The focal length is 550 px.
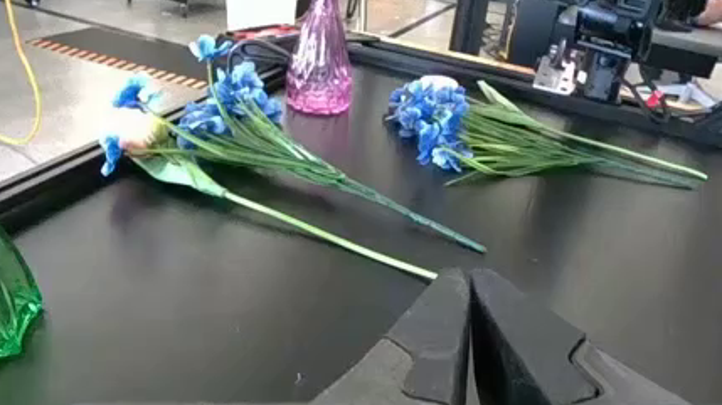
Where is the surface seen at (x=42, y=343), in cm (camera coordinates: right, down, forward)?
(-15.3, 6.9, 28.2)

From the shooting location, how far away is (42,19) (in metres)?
3.668

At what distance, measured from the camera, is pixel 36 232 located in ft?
1.175

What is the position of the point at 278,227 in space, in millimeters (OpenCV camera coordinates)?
(-56, 17, 387)

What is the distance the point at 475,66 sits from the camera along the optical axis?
0.747 metres

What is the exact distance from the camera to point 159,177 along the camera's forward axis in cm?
40.6

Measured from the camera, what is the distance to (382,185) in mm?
453

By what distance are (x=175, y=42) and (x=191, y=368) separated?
3.595m

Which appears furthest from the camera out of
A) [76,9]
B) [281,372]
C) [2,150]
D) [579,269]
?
[76,9]

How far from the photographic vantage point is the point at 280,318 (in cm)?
30.9

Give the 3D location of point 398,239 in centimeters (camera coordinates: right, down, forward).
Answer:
(2.7, 2.6, 38.7)

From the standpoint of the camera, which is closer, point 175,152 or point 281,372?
point 281,372

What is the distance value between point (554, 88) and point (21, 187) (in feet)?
1.931

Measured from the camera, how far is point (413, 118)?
0.526 m

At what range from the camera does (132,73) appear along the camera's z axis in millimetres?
3013

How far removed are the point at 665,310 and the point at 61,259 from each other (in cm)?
37.8

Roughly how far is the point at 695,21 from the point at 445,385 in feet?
3.112

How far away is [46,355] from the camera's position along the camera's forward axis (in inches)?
10.82

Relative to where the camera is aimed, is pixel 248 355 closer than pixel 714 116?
Yes

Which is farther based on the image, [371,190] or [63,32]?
[63,32]

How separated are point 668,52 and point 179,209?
0.916 metres

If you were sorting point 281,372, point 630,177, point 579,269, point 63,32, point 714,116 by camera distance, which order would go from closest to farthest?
1. point 281,372
2. point 579,269
3. point 630,177
4. point 714,116
5. point 63,32

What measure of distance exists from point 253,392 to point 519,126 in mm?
446
